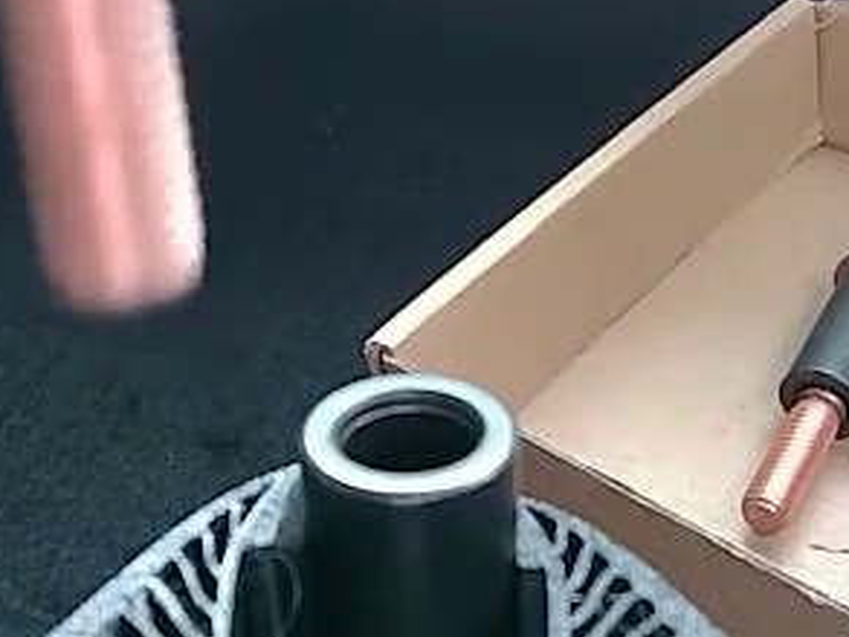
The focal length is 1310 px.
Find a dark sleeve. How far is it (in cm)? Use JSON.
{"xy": [410, 600], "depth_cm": 11.4}
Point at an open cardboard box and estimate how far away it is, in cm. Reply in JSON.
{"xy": [589, 221], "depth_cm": 27.3}
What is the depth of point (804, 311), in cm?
28.7
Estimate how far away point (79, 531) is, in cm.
27.4
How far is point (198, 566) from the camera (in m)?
0.116
